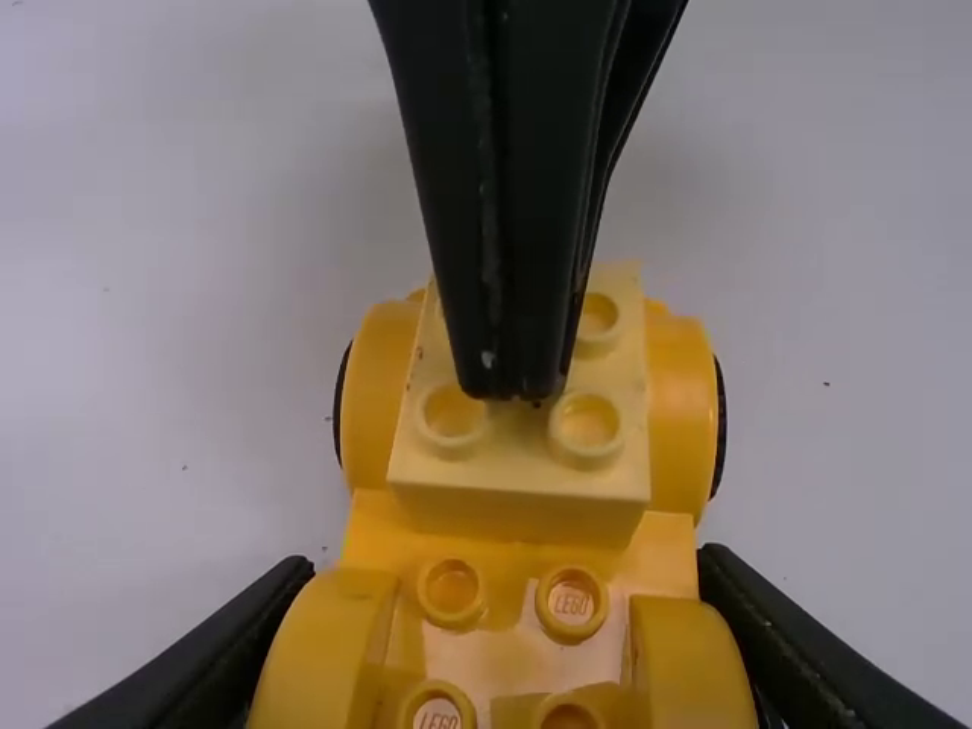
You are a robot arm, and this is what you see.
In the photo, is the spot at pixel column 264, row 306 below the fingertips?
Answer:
no
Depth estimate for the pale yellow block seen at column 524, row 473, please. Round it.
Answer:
3 inches
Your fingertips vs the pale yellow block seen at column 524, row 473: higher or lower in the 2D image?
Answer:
lower
